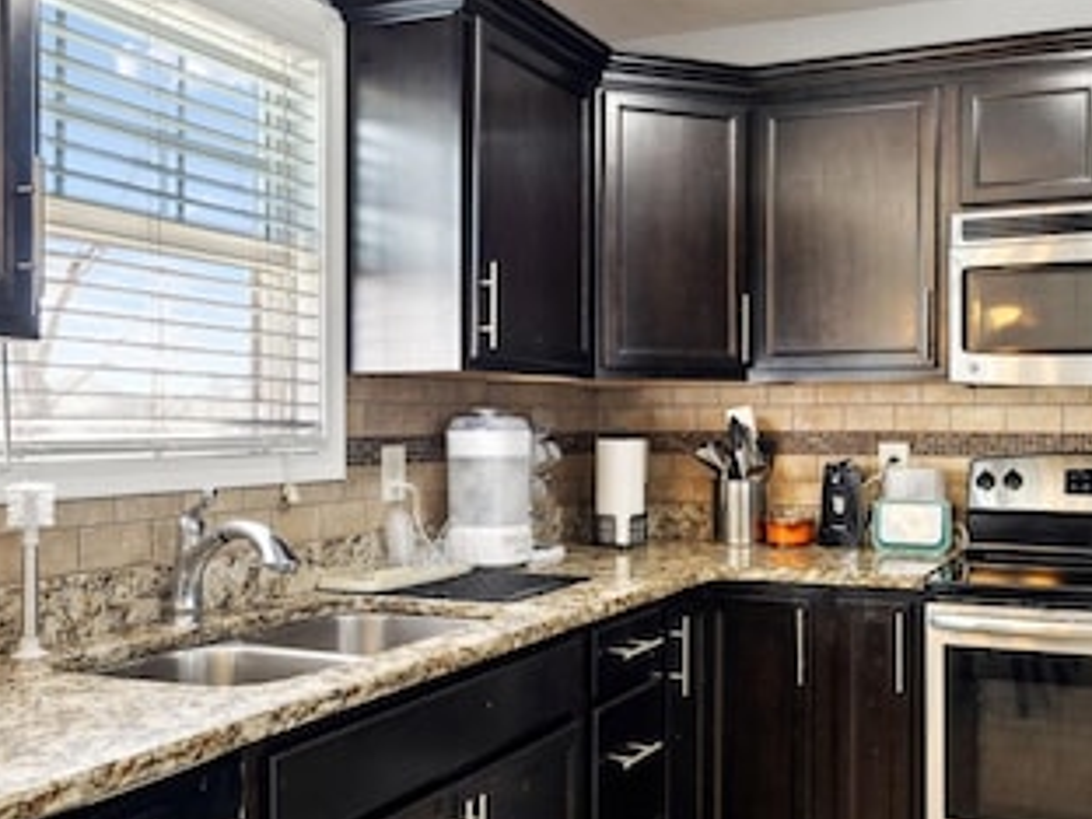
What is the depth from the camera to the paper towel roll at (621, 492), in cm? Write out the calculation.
Edge pixels: (622, 436), (619, 548)
Actual size parallel to the image plane: about 32.8 cm
Size in pixels = sqrt((622 - 619)^2 + (548 - 436)^2) = 112 px
Focal length: about 1180 px
Distance = focal length * actual size / size in pixels = 1180 * 32.8 / 112 = 345.6 cm
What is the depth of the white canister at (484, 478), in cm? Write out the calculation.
Edge pixels: (490, 409), (490, 566)
Actual size parallel to the image plane: about 40.0 cm
Size in pixels = 566 - 409 = 157 px
Distance = focal length * actual size / size in pixels = 1180 * 40.0 / 157 = 300.6 cm
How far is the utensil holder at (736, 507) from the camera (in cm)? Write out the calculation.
Edge pixels: (739, 477), (739, 547)
Actual size parallel to the image plane: about 20.8 cm
Size in pixels = 547 - 477 = 70 px
Distance = focal length * actual size / size in pixels = 1180 * 20.8 / 70 = 350.6 cm
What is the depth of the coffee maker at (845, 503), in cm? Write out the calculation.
Edge pixels: (843, 458), (842, 548)
Actual size parallel to the image plane: about 26.1 cm
Size in pixels = sqrt((843 - 842)^2 + (548 - 458)^2) = 90 px
Distance = focal length * actual size / size in pixels = 1180 * 26.1 / 90 = 342.2 cm
